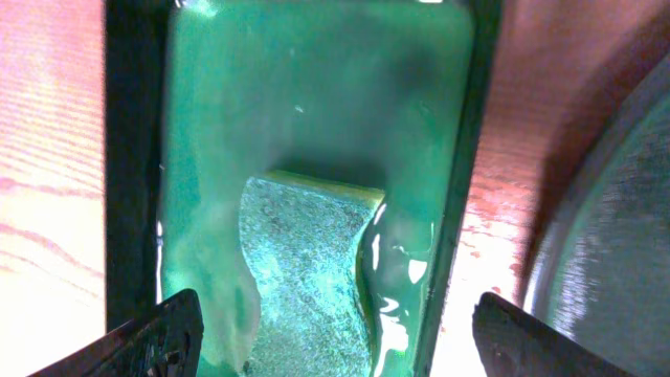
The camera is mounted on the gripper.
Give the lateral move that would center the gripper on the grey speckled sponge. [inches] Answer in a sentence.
Lining my fingers up with the grey speckled sponge takes a sideways move of 0.6in left.
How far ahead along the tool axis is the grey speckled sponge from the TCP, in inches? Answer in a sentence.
In the gripper's forward direction, the gap from the tips to the grey speckled sponge measures 2.8in.
